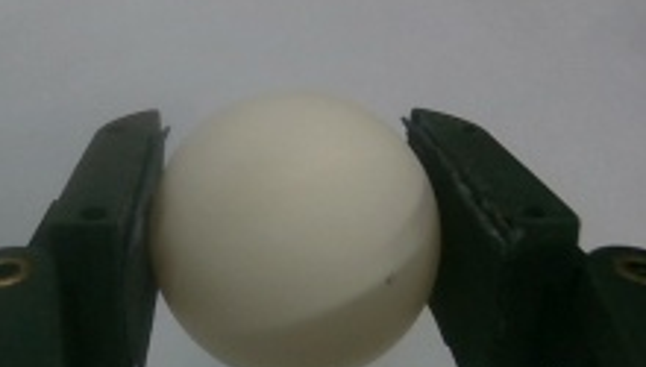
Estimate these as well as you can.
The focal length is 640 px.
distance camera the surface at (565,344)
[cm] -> 7.8 cm.
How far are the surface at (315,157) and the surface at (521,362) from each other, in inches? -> 1.3 in.
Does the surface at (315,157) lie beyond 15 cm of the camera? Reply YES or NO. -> NO.
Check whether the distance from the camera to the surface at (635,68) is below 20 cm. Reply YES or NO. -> NO.
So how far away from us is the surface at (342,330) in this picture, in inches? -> 3.2 in.
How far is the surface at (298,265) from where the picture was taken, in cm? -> 7.6 cm.
